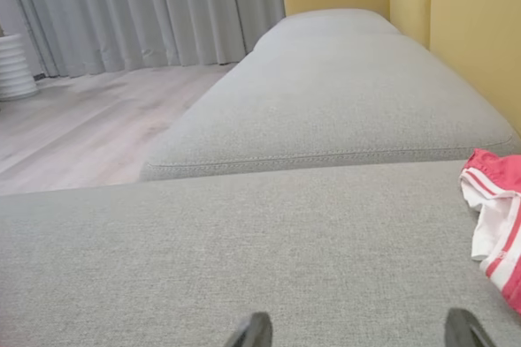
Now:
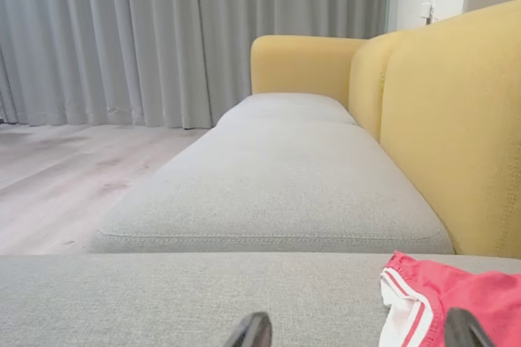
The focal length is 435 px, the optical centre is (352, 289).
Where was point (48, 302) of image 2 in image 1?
[104, 227]
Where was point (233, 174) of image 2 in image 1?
[278, 92]
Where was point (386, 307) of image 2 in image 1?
[474, 210]
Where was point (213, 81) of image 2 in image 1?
[245, 13]
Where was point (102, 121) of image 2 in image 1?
[138, 65]
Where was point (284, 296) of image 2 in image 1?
[353, 206]
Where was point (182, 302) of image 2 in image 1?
[243, 218]
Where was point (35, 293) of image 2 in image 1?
[91, 219]
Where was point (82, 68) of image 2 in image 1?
[112, 10]
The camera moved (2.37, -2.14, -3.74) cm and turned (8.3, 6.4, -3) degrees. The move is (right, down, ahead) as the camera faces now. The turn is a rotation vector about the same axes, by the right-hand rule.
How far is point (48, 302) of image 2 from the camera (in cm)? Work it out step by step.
Same point in image 1: (104, 227)
Lens distortion: small
Corrected for the turn = (104, 227) rotated by (-8.3, -6.4, 3) degrees = (41, 273)
Disparity in y = 273 − 302 = -29 px
Pixels from centre = 273 − 289 = -16 px
Depth = (focal length × move down − pixels from centre × move ahead) ÷ disparity = (435 × (-2.14) − (-16) × (-3.74)) ÷ (-29) = (-930.9 − 59.84) ÷ (-29) = -990.74 ÷ (-29) = 34.2 cm
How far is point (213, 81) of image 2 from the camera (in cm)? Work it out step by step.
Same point in image 1: (245, 13)
Lens distortion: small
Corrected for the turn = (245, 13) rotated by (-8.3, -6.4, 3) degrees = (215, 82)
Disparity in x = 215 − 213 = 2 px, too small to triangulate
Depth by eye ≈ 341.2 cm
